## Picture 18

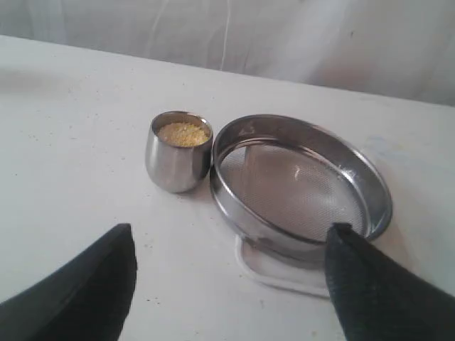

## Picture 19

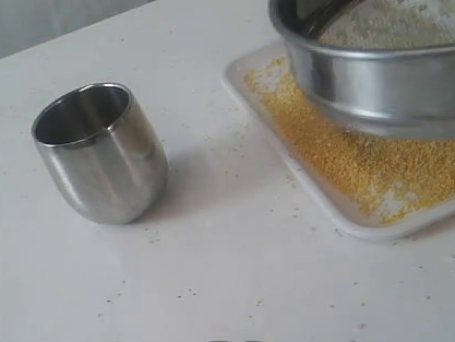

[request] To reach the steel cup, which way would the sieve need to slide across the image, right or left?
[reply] Left
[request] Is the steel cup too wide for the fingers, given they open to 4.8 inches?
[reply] No
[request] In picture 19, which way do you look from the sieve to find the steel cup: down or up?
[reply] Down
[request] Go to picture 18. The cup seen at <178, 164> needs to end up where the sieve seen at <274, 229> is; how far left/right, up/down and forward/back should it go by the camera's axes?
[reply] Right 3.8 inches / down 2.3 inches / back 1.8 inches
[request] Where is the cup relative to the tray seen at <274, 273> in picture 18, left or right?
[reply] Left
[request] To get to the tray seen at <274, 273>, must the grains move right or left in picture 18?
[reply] Right
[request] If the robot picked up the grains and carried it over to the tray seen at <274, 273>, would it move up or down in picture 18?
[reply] Down
